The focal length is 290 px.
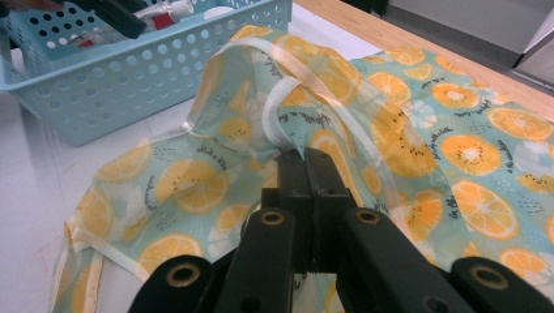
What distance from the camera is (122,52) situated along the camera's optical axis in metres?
0.249

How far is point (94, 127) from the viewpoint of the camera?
0.929 ft

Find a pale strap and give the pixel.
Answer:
(271, 111)

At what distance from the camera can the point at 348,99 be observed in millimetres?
174

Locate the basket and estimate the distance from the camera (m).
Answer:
[143, 72], 0.274 m

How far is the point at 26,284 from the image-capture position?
0.672 ft

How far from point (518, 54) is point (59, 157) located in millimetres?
1765

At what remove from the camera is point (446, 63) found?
34.3cm

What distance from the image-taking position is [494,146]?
25.9 cm

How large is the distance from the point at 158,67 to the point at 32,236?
0.595 ft

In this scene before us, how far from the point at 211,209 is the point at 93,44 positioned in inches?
13.52

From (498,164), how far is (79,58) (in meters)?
0.516

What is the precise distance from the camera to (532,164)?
24.7 centimetres

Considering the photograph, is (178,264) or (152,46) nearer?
(178,264)

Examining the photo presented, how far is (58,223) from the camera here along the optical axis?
0.235 meters

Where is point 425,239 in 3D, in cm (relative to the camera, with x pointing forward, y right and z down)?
(20.1, 10.6, 5.9)

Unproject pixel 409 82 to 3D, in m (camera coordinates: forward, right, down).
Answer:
(0.319, 0.150, -0.083)

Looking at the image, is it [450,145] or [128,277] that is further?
[450,145]

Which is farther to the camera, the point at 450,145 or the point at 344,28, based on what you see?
the point at 344,28
